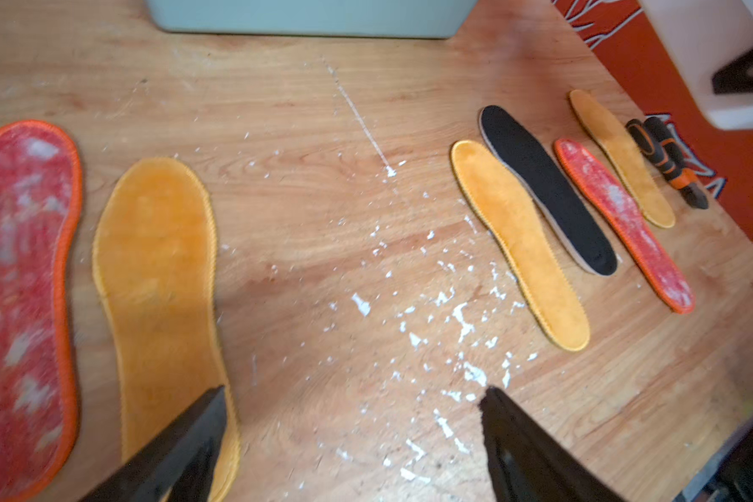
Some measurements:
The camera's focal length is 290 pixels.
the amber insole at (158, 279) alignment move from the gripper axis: left by 5.5 inches, down by 1.2 inches
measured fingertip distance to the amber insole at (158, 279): 7.1 inches
